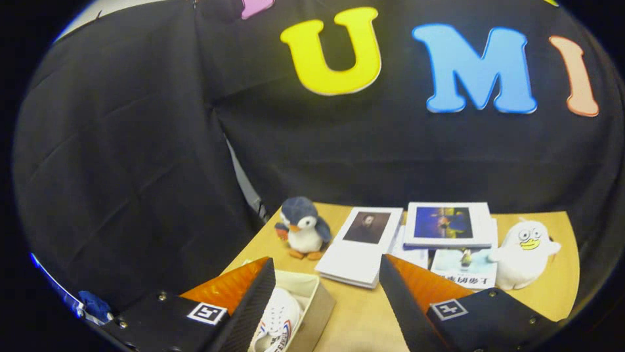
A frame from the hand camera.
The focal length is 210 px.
Estimate depth: the light wooden table at (358, 333). Measure in inches. Answer: About 14.2 in
please estimate depth for point (207, 49)
Measure in inches. Answer: About 30.8 in
Would you say point (426, 28) lies more than 10 in from where the camera is? Return a boolean. Answer: True
Please tell me the depth of point (312, 228) as seen from the camera. Measure in inches. Answer: About 23.0 in
